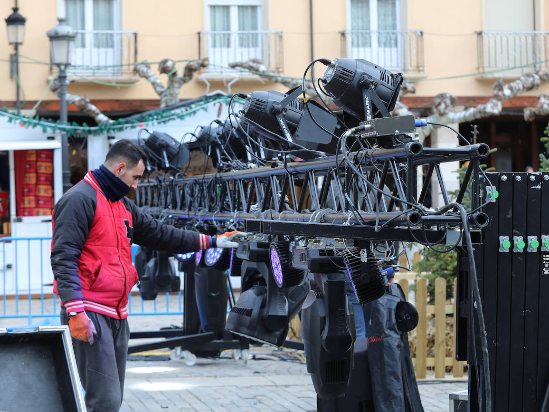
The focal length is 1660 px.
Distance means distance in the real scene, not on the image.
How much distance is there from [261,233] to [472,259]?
1.65 metres

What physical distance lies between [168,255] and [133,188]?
8953 mm

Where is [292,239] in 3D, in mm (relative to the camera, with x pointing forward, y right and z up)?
(10234, 113, -208)

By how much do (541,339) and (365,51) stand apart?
2973 centimetres

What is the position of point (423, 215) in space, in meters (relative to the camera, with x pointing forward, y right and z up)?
(7.39, 0.67, -0.04)

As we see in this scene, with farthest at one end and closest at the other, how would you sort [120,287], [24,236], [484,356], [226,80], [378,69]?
[226,80], [24,236], [120,287], [378,69], [484,356]

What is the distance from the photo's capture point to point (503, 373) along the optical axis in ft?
31.0

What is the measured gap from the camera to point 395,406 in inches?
423

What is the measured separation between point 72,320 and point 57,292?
229mm

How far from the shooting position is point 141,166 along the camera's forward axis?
421 inches

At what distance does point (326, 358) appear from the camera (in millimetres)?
9146

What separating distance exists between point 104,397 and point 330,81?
2528 mm

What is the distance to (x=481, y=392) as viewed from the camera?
872 centimetres

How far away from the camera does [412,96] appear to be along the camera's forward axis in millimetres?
38156

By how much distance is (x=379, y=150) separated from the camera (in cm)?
788

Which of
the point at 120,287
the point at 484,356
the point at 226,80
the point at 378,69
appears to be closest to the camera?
the point at 484,356

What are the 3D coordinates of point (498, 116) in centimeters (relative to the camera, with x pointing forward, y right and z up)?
(4069, 551, 220)

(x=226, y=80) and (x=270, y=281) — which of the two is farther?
(x=226, y=80)

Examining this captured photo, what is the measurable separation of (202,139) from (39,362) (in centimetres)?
738

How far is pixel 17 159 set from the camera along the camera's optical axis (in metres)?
29.5

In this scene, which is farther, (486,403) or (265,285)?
(265,285)

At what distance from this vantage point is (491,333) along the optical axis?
9448mm

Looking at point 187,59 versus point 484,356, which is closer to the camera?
point 484,356
